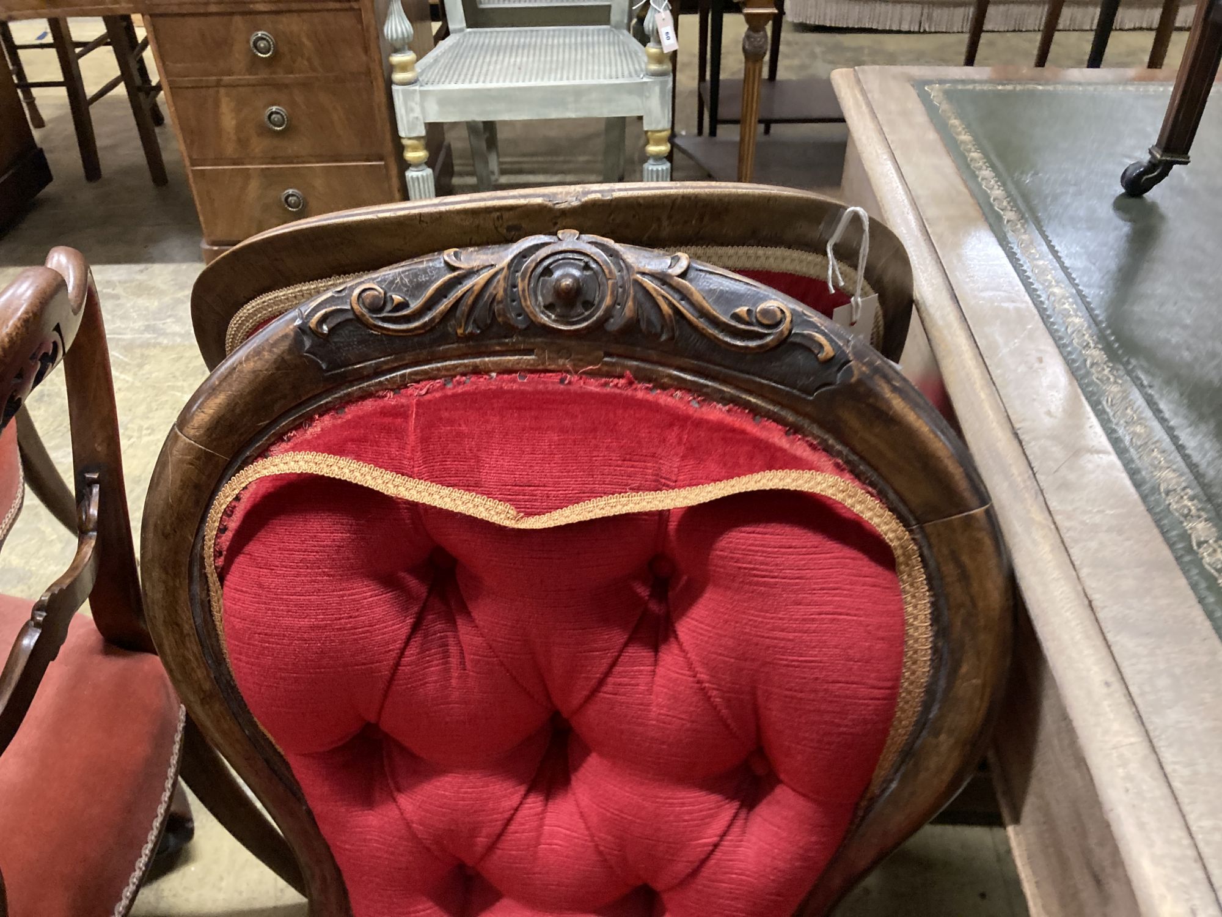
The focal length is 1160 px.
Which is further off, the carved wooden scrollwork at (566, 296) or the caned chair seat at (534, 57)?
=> The caned chair seat is the farther one.
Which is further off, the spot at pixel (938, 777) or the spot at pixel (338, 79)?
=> The spot at pixel (338, 79) is the farther one.
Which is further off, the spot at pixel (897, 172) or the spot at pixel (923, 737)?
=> The spot at pixel (897, 172) is the farther one.
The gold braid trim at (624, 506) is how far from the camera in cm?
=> The depth is 58.9 cm.
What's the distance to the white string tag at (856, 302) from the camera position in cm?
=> Estimated at 66.6 cm.
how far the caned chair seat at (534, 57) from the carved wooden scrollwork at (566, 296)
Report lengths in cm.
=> 155.3 cm
